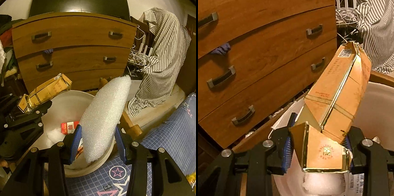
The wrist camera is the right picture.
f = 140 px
> What's the straight distance from the spot at (315,10) over to the long orange-and-gold carton at (335,92)? Answer in inches. Round it. Say it as you would aloud.
twenty-three inches
> I need to know which is nearer the camera, the long orange-and-gold carton at (335,92) or the spot at (239,143).
the long orange-and-gold carton at (335,92)
> Are the camera and the spot at (305,32) separated by more than 40 inches? Answer yes or no.
no
> Could you estimate how far the spot at (392,145) is from the camera? Answer in inches. Round it. Say it as you would aloud.
nine inches
> The spot at (315,10) — depth? Answer in inches. Round it. Say it as you would aloud.
twenty-one inches
> What's the range from the camera to the spot at (208,81)? Answer in inches. Round it. Say it as you would aloud.
fifteen inches
> Need depth of the spot at (342,19) from the camera. Answer in inches. Round it. Say it as you would aloud.
thirty-two inches
> The spot at (390,117) is how far from the camera? Answer in inches. Round it. Say it as you would aloud.
nine inches
